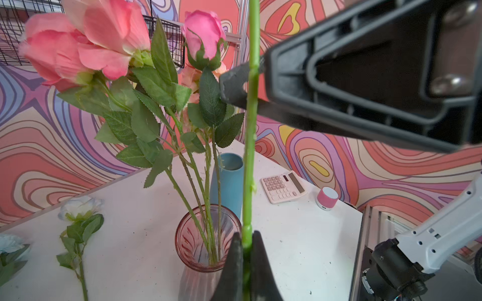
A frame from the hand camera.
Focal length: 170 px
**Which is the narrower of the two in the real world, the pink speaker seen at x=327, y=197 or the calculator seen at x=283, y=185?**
the pink speaker

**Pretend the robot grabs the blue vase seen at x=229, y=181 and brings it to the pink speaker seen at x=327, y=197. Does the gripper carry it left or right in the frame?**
right

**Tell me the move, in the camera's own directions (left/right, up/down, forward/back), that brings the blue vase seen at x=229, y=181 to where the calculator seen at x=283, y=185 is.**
right: 18.5cm, then down: 6.4cm, then forward: 26.4cm

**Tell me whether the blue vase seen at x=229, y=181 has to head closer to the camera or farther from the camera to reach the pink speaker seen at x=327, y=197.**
farther

